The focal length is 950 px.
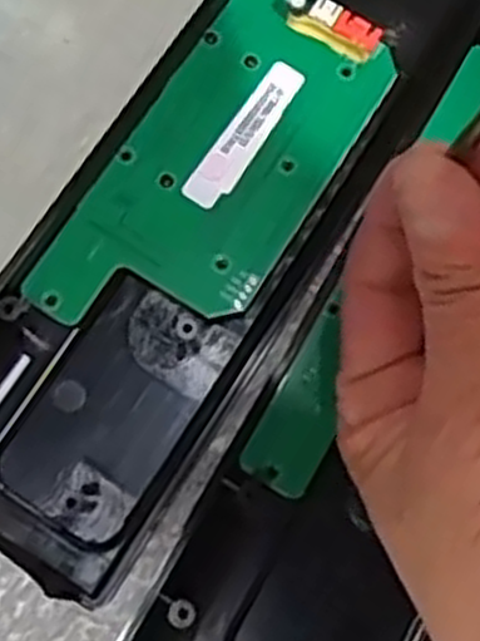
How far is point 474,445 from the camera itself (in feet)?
0.553

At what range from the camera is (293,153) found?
26.8 cm

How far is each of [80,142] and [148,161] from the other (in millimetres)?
24

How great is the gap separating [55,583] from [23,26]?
0.160m

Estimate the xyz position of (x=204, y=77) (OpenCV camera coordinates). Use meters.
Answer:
(-0.010, -0.071, 0.272)

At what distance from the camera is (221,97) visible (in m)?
0.271

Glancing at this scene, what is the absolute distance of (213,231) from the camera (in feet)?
0.862

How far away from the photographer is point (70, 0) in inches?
11.26

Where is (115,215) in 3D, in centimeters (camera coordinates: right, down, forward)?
(-3.4, -2.9, 26.3)

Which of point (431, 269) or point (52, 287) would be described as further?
point (52, 287)

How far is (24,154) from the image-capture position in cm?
27.7

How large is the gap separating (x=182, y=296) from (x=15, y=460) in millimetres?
61

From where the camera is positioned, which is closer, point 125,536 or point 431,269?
point 431,269

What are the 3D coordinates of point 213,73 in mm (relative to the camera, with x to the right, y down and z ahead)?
(-8, -72, 272)

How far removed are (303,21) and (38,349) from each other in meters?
0.120

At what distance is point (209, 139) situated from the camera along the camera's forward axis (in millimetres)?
268

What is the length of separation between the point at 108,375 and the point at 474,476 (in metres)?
0.123

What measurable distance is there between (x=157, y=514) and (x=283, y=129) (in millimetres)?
111

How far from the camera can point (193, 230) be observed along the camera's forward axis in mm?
262

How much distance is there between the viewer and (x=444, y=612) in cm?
18.1

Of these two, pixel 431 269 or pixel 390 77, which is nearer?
pixel 431 269
